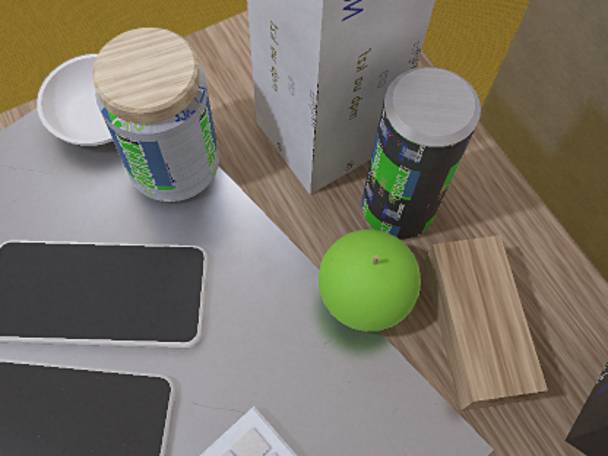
Pixel (497, 262) is at a depth of 44 centimeters.
The range from the camera to the block near (483, 323) is 42 centimeters.
Looking through the camera, the can near (418, 149) is about 37 centimeters away.
The phone near (47, 426) lies at a distance from the block near (483, 323) of about 28 centimeters.
The straight-line distance between the can near (418, 149) and pixel (497, 262) is 12 centimeters.
The direct distance between pixel (123, 332) and pixel (256, 455) works out to 12 centimeters.
Depth comparison of pixel (532, 260) and the phone near (47, 426): the farther is pixel (532, 260).
